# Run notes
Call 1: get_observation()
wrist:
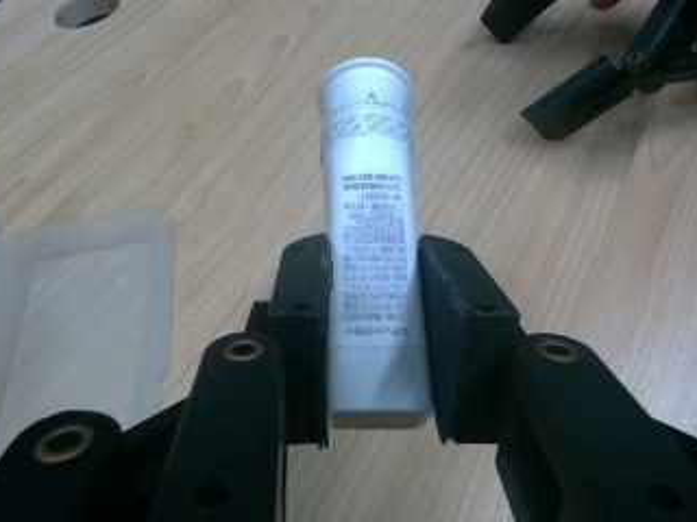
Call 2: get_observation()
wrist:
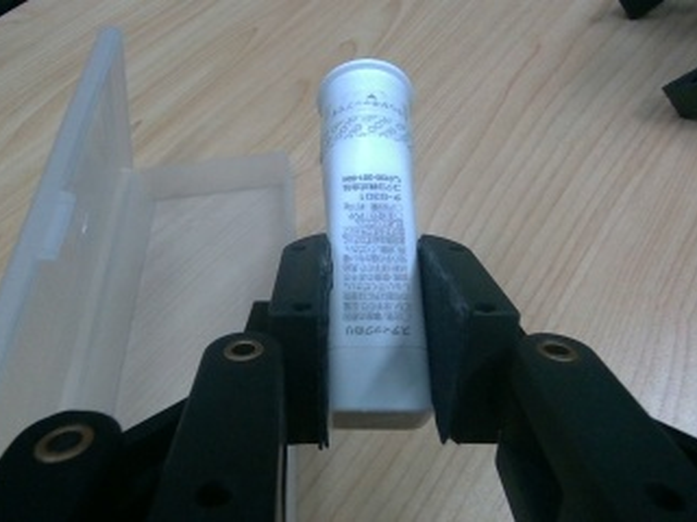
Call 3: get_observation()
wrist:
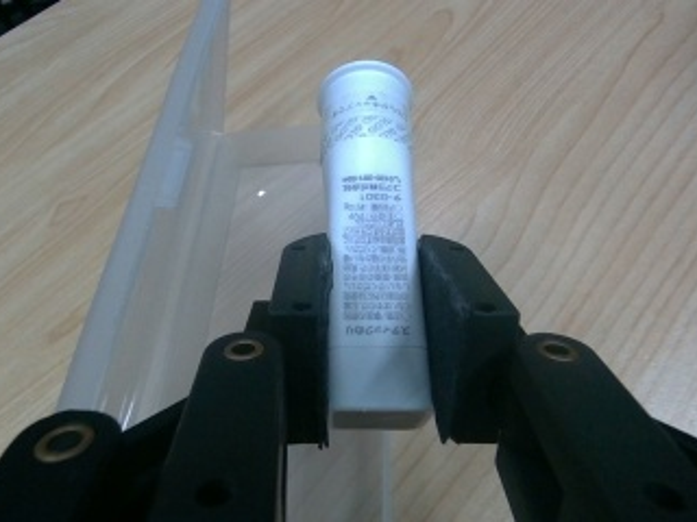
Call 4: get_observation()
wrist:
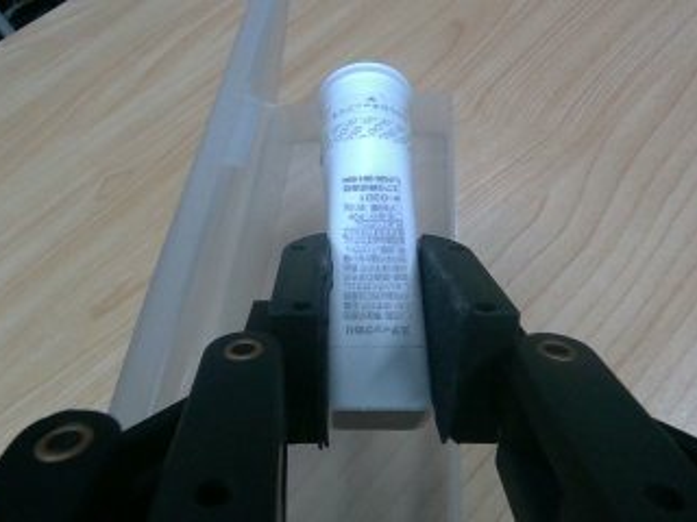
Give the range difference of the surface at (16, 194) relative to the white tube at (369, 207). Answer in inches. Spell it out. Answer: five inches
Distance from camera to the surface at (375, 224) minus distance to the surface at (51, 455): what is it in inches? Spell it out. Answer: two inches
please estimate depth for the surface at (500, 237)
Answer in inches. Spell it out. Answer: seven inches
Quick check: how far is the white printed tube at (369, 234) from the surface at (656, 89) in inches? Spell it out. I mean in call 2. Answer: eight inches
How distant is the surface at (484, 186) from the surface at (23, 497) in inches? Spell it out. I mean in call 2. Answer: eight inches
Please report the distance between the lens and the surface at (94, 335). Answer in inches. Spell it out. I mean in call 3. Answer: three inches
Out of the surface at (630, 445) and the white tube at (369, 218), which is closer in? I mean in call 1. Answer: the surface at (630, 445)
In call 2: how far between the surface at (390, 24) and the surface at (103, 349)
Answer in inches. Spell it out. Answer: nine inches
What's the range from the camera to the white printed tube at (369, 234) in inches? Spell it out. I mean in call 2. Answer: four inches
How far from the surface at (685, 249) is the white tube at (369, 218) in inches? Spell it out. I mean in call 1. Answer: six inches
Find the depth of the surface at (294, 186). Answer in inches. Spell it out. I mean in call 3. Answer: eight inches
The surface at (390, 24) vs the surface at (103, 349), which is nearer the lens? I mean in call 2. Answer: the surface at (103, 349)
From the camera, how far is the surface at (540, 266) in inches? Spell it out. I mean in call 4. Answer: six inches
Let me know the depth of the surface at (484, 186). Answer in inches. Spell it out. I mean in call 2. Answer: eight inches
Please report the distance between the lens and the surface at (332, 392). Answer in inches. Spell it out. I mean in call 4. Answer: three inches
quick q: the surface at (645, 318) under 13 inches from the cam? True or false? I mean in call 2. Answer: true
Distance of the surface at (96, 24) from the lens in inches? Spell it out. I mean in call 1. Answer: thirteen inches
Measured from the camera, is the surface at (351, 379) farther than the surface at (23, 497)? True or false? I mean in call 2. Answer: true
